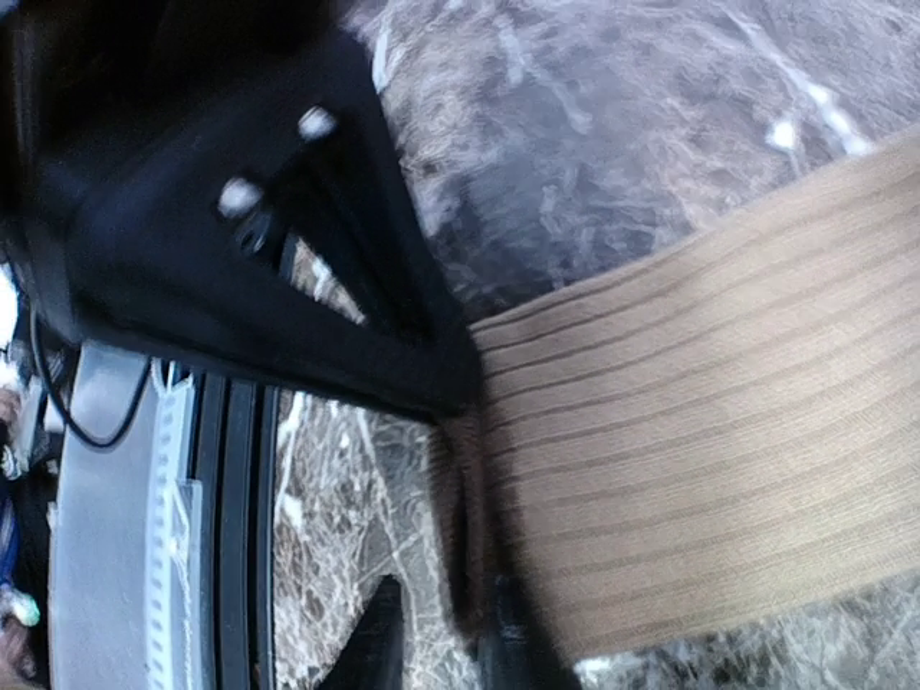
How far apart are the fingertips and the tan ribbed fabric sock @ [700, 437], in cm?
6.0
